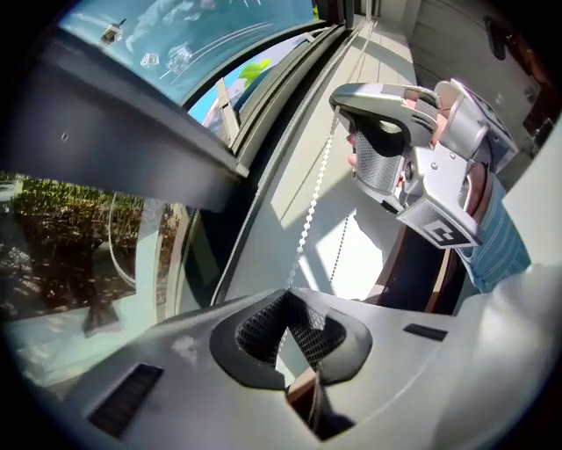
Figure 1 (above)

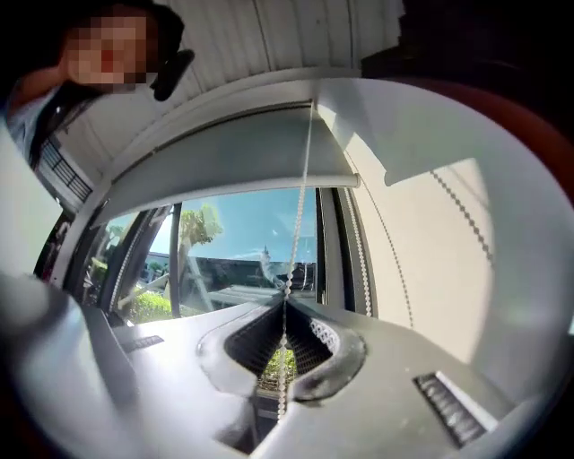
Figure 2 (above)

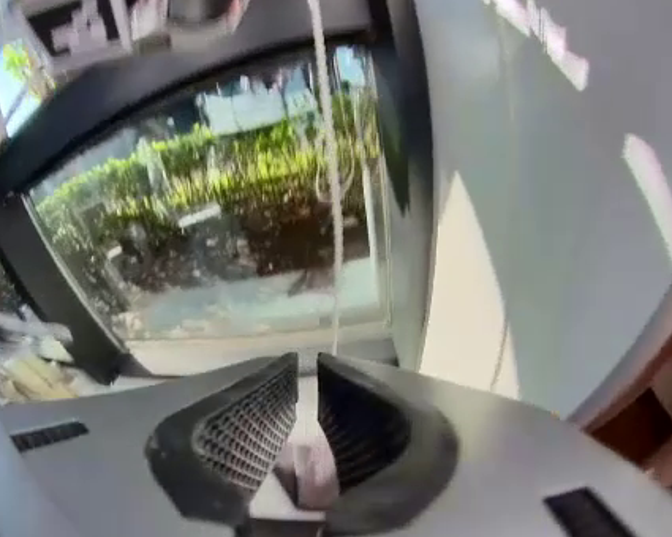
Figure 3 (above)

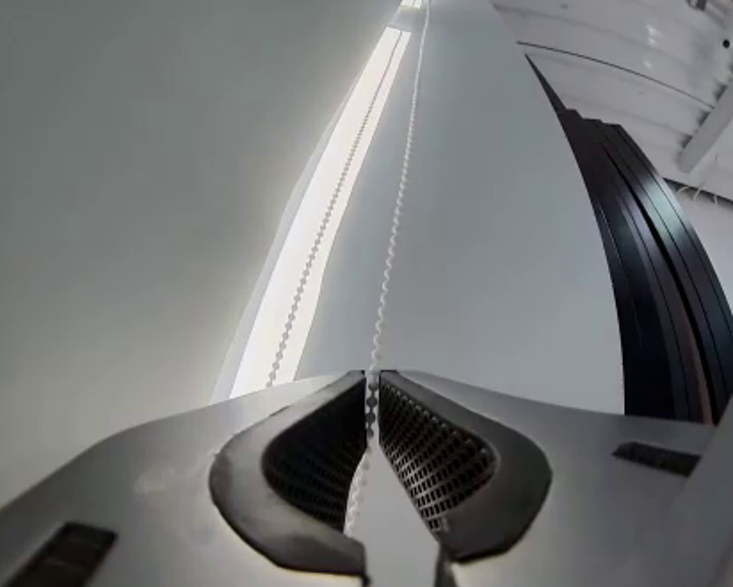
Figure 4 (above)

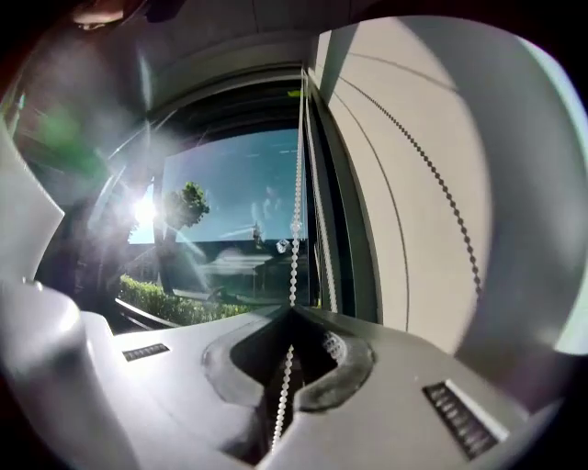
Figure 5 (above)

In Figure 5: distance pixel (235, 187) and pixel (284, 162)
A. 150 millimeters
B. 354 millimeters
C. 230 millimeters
C.
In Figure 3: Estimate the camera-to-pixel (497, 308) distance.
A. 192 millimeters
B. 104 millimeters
A.
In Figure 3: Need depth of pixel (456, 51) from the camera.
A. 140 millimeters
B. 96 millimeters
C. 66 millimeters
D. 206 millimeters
A.
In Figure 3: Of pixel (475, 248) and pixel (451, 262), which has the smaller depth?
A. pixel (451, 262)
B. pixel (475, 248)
B.
